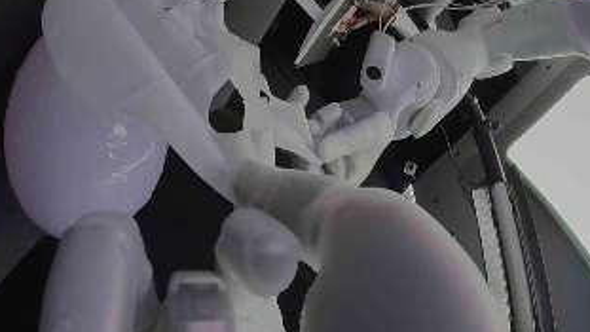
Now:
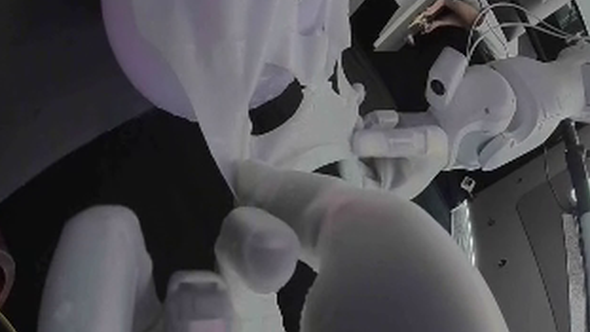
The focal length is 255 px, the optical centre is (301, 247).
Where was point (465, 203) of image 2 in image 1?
[410, 187]
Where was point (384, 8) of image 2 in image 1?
[300, 23]
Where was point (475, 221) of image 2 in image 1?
[421, 202]
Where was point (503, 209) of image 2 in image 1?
[447, 185]
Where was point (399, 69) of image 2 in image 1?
[327, 75]
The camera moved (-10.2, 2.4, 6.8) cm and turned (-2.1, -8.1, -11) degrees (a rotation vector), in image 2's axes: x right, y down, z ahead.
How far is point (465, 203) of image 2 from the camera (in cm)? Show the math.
In image 1: (410, 187)
Lens distortion: too large to triangulate
Estimated depth ≈ 274.1 cm
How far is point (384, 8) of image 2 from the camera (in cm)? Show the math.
In image 1: (300, 23)
Lens distortion: too large to triangulate
Estimated depth ≈ 193.3 cm
